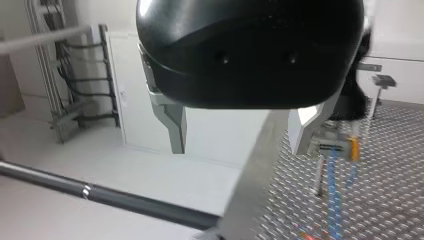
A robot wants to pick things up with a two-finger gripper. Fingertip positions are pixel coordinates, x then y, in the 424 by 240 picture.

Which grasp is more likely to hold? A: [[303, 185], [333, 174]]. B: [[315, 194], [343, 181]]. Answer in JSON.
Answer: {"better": "A", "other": "misses"}

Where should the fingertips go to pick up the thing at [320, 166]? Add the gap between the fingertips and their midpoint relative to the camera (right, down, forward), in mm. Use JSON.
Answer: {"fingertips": [[307, 177], [327, 180]], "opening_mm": 32, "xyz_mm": [174, 89, 515]}

